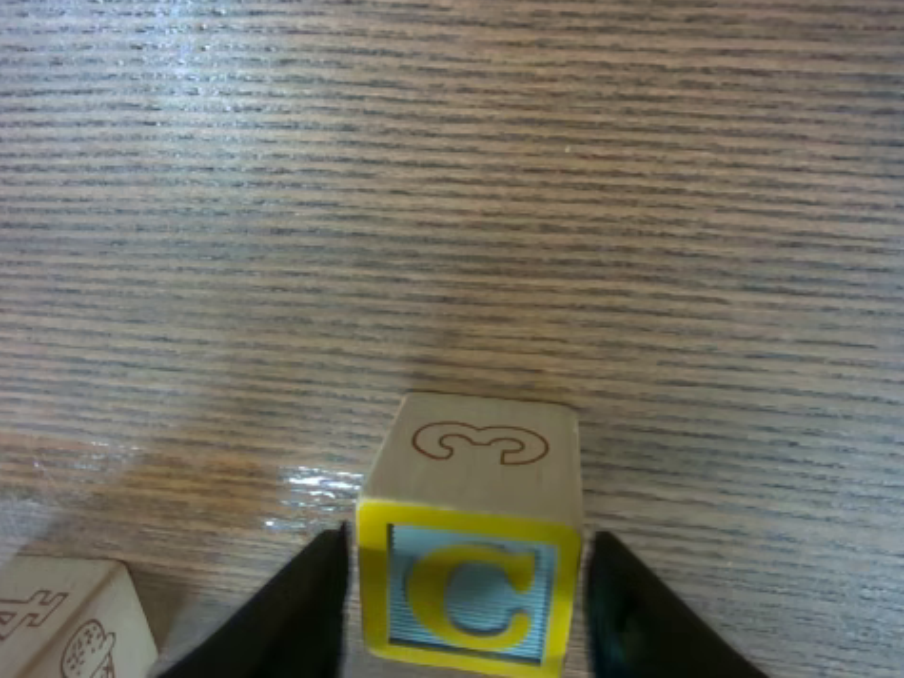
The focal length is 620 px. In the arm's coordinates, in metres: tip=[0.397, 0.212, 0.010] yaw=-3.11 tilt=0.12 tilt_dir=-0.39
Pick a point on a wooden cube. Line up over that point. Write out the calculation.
Wooden cube: pixel (471, 505)
Where the gripper would land: (466, 560)
Gap right in the picture ≈ 0.002 m
Gap up in the picture ≈ 0.017 m
Picture right, in the arm's axes = (cos(yaw), sin(yaw)) = (cos(-3.11), sin(-3.11)) = (-1.000, -0.032)
Picture up, in the arm's axes = (-sin(yaw), cos(yaw)) = (0.032, -1.000)
Move = gap right · picture right + gap up · picture up = 0.002 · (-1.000, -0.032) + 0.017 · (0.032, -1.000) = (-0.001, -0.017) m
Target = tip + move = (0.397, 0.212) + (-0.001, -0.017) = (0.396, 0.195) m
Length of the move = √((-0.001)² + (-0.017)²) = 0.017 m
Lined up before the move (within 0.02 m)? 0.017 < 0.02, so yes
